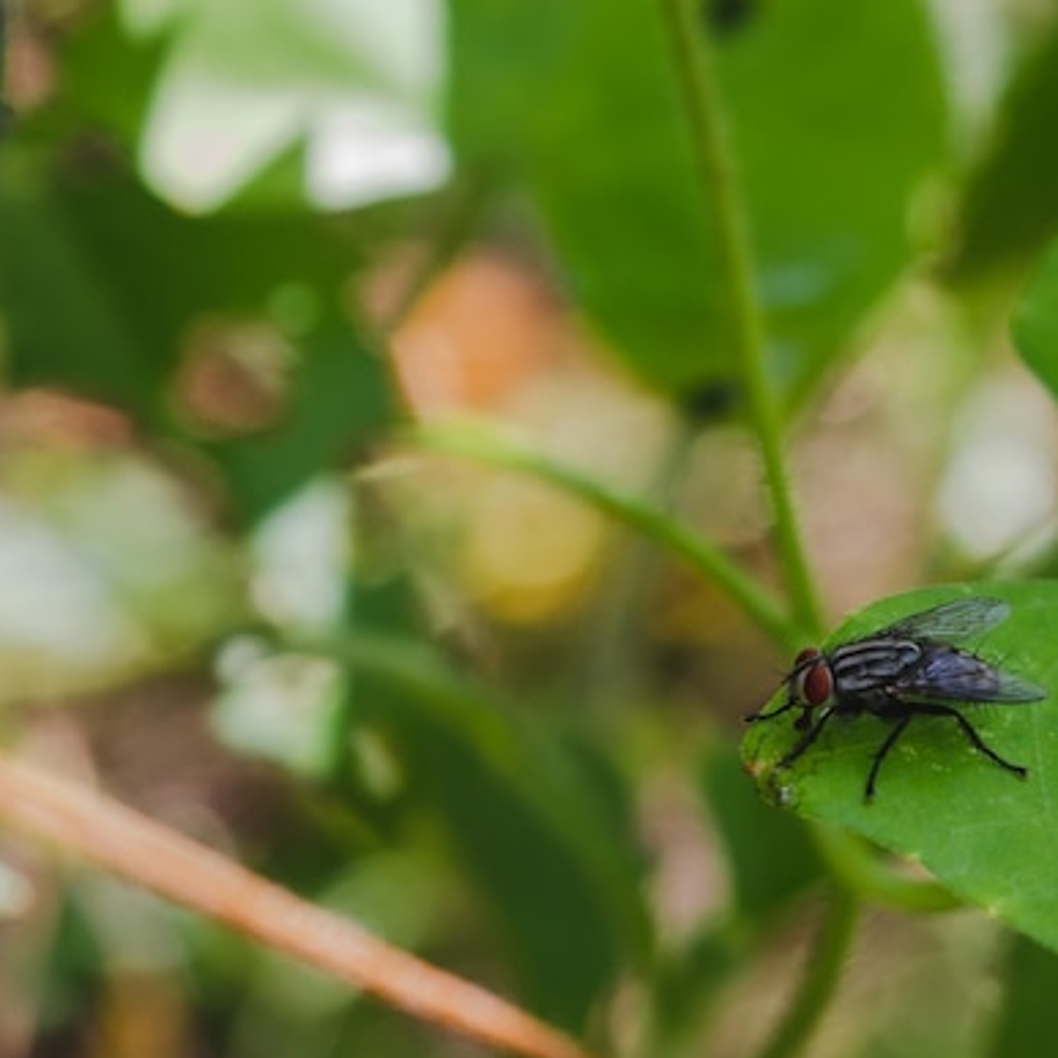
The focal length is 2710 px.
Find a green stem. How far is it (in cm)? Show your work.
Location: (619, 509)
Edge pixels: (425, 425), (796, 632)
Apparent size = √((796 - 425)² + (632 - 425)²) = 425 px
Real size ≈ 2.0 cm
Distance = focal length · real size / apparent size = 2710 · 2.0 / 425 = 12.8 cm
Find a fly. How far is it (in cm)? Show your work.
Location: (903, 679)
Edge pixels: (747, 717), (1034, 684)
Apparent size = √((1034 - 747)² + (717 - 684)²) = 289 px
Real size ≈ 1.2 cm
Distance = focal length · real size / apparent size = 2710 · 1.2 / 289 = 11.3 cm
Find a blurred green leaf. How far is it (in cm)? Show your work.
Location: (507, 813)
Edge pixels: (359, 600), (616, 971)
Apparent size = √((616 - 359)² + (971 - 600)²) = 451 px
Real size ≈ 2.6 cm
Distance = focal length · real size / apparent size = 2710 · 2.6 / 451 = 15.6 cm
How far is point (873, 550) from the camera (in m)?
0.23
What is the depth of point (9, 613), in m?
0.19
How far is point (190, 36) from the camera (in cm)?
14.7
